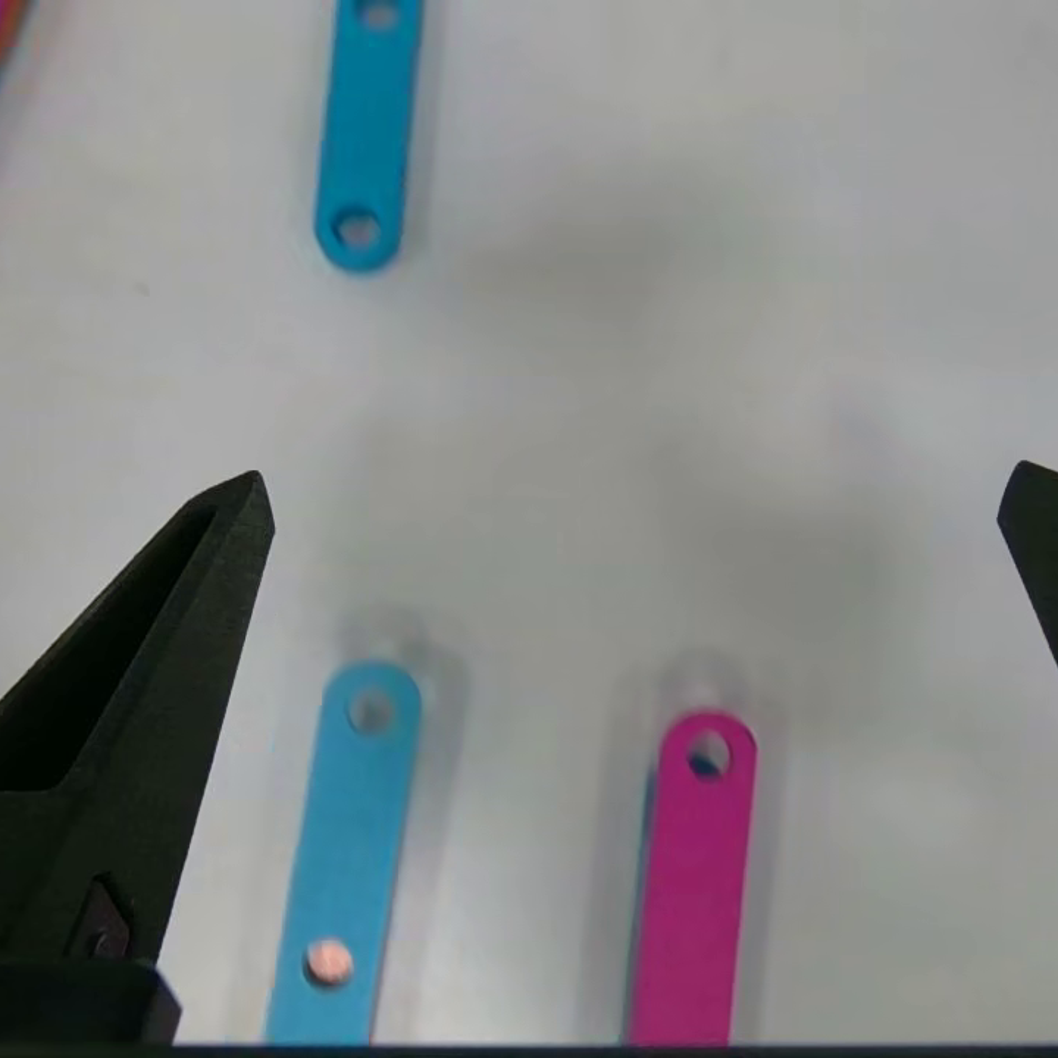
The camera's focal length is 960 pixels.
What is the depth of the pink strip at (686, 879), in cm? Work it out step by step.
Physical size ≈ 2.1 cm
Edges: (644, 875), (743, 885)
Size in the image = √((743 - 644)² + (885 - 875)²) = 100 px
Depth = focal length × physical size / size in the image = 960 × 2.1 / 100 = 20.2 cm
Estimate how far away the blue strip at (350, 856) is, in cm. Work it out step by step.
Physical size ≈ 2.0 cm
Edges: (297, 848), (397, 864)
Size in the image = √((397 - 297)² + (864 - 848)²) = 101 px
Depth = focal length × physical size / size in the image = 960 × 2.0 / 101 = 19.0 cm
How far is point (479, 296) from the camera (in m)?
0.21
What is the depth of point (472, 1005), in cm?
20.0
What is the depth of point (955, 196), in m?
0.23
